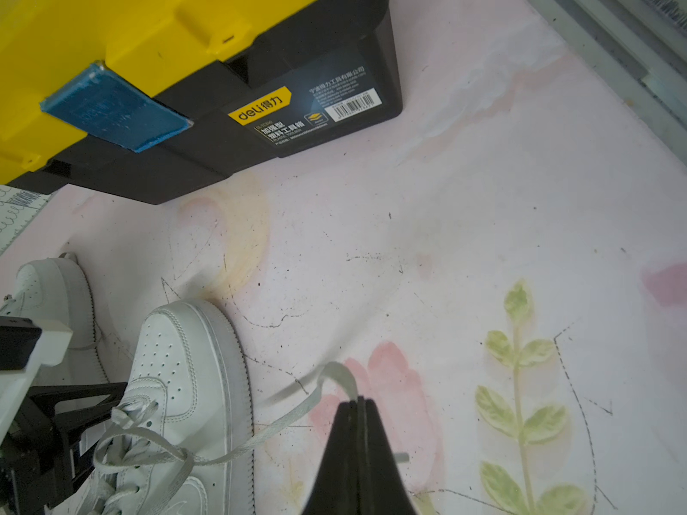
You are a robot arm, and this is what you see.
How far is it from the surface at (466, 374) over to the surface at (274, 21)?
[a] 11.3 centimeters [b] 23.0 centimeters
b
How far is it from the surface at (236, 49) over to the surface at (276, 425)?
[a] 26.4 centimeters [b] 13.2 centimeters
a
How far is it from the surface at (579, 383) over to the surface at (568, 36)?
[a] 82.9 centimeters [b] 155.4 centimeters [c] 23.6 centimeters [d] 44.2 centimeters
c
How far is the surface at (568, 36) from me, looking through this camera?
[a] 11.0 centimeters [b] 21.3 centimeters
b
